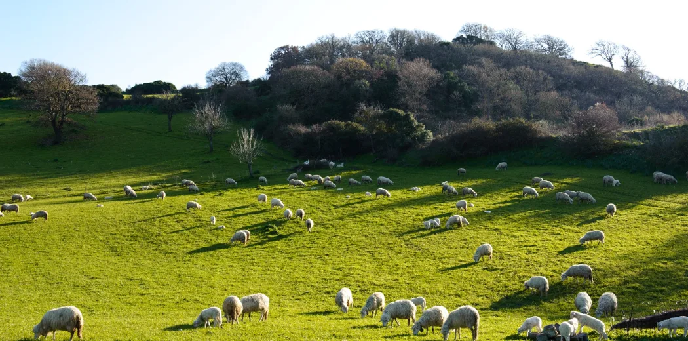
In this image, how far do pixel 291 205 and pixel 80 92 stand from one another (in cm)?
4934

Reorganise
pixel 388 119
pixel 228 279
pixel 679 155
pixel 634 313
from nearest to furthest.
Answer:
pixel 634 313 → pixel 228 279 → pixel 679 155 → pixel 388 119

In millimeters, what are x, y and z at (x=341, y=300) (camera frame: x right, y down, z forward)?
(-109, 4797, 18250)

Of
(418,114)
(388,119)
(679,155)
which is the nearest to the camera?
(679,155)

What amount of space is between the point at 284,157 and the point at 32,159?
103 ft

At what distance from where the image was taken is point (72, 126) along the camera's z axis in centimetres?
7531

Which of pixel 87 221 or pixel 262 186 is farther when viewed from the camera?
pixel 262 186

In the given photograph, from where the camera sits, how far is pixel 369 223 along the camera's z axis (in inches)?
1242

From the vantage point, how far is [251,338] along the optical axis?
13773 millimetres

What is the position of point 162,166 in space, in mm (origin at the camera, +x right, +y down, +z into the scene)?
(-21805, -513, 59250)

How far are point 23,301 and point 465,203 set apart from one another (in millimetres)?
25078

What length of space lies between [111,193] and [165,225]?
1495cm

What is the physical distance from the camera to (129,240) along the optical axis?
29906mm

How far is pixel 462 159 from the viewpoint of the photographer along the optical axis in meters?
58.1

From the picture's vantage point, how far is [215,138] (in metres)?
75.6

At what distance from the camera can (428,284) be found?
68.5 feet

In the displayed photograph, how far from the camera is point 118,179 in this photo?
52.2m

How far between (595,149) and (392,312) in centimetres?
4198

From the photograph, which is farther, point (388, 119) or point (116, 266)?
point (388, 119)

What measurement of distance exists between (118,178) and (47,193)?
28.5 feet

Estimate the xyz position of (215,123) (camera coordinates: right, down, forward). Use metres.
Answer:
(-17.56, -6.42, 67.50)

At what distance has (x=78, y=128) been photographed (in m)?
75.9

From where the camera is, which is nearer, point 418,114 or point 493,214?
point 493,214
